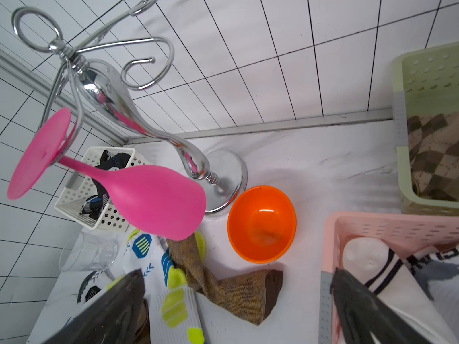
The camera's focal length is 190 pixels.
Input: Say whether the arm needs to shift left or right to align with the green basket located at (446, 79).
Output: right
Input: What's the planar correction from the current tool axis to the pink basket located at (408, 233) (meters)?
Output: right 0.202 meters, down 0.074 meters
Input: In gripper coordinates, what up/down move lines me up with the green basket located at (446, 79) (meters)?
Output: up 0.075 meters
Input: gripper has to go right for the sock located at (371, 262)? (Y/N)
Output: Y
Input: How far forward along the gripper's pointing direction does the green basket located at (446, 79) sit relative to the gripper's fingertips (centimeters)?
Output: 24.6 centimeters
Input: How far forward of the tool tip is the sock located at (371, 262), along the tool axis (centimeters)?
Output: 11.5 centimeters
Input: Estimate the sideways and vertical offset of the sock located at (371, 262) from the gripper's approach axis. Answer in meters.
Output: right 0.176 meters, down 0.123 meters
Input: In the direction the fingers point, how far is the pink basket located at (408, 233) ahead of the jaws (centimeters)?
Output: 11.2 centimeters
